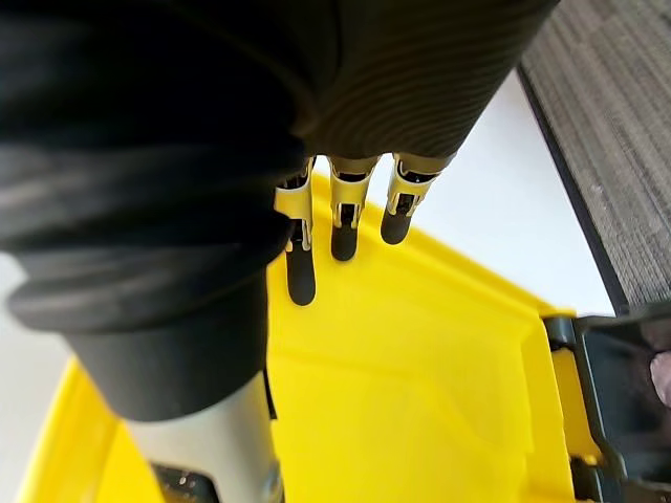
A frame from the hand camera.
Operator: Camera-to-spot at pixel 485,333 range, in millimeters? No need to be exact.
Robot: 274
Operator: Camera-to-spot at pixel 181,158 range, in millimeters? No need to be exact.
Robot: 44
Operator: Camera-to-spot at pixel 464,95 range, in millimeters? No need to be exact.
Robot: 71
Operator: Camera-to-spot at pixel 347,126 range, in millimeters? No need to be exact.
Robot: 75
